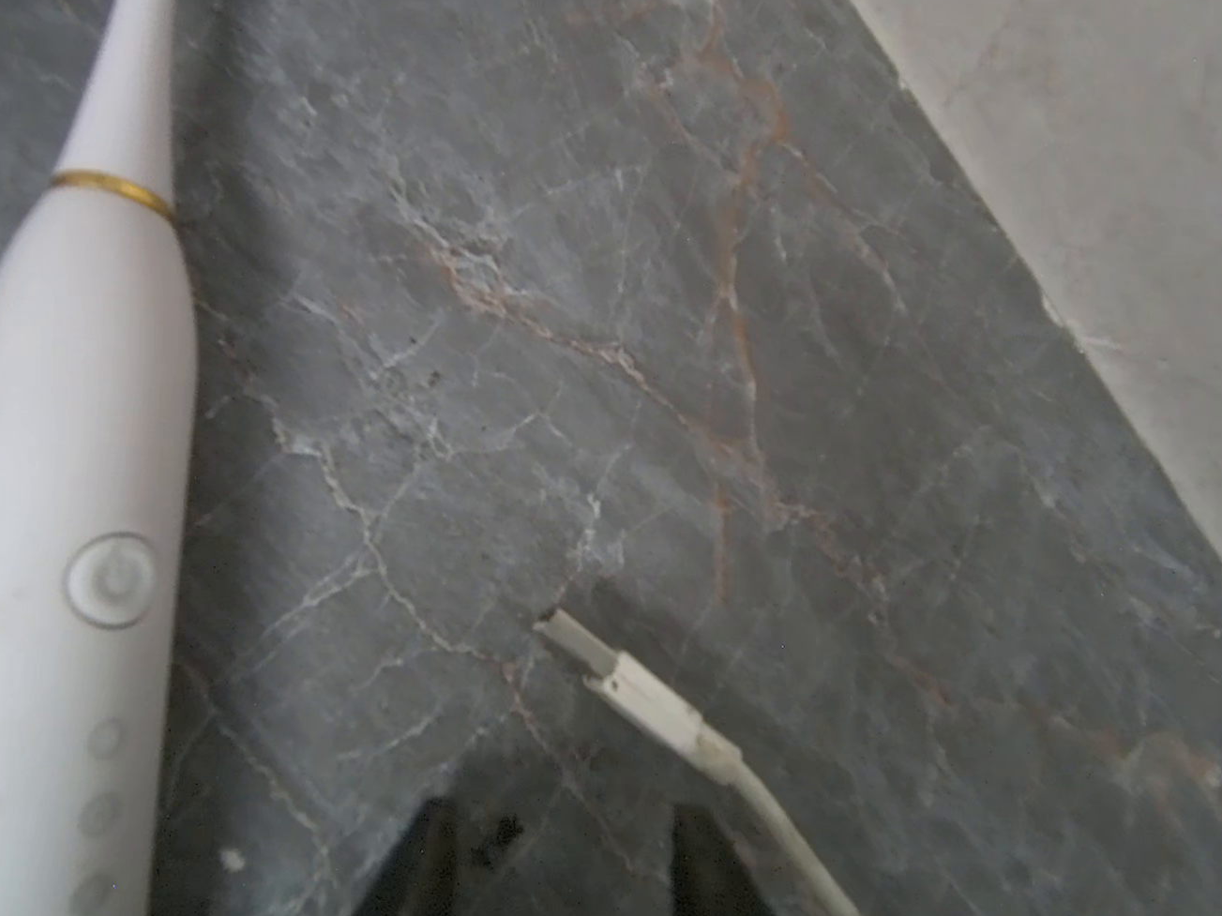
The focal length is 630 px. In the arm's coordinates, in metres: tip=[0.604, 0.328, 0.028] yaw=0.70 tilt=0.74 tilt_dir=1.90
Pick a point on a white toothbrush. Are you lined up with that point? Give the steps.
White toothbrush: pixel (15, 888)
Going straight down, the gripper lands at: (570, 822)
Offset right in the image ≈ -0.066 m
Offset up in the image ≈ 0.003 m
Image right, in the arm's axes = (cos(yaw), sin(yaw)) = (cos(0.70), sin(0.70)) = (0.765, 0.644)
Image up, in the arm's axes = (-sin(yaw), cos(yaw)) = (-0.644, 0.765)
Move = offset right · image right + offset up · image up = -0.066 · (0.765, 0.644) + 0.003 · (-0.644, 0.765) = (-0.052, -0.040) m
New position = tip + move = (0.604, 0.328) + (-0.052, -0.040) = (0.552, 0.288) m
Length of the move = √((-0.052)² + (-0.040)²) = 0.066 m
Lined up (within 0.02 m)? 0.066 ≥ 0.02, so no
